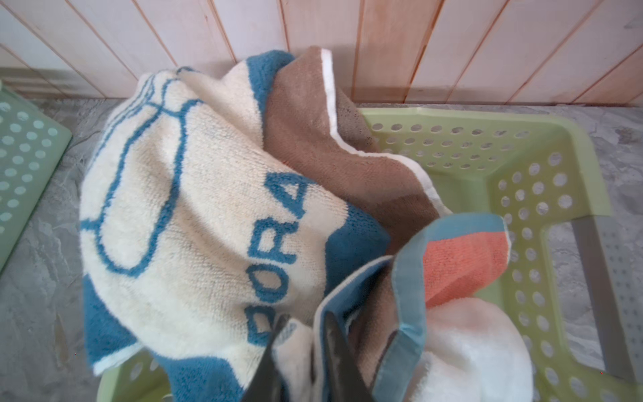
The cream towel near 195,195 has a depth from the camera of 0.117 meters.
The depth of pixel 549,110 is 0.248 meters.
Pixel 131,27 lies at roughly 0.234 meters from the camera.
The distance between the lens and pixel 341,176 is 0.140 meters.
Looking at pixel 531,134 and pixel 551,101, the camera sits closer to pixel 531,134.
Pixel 400,36 appears at a camera distance of 0.214 meters.
The distance from the camera to pixel 515,41 is 0.207 meters.
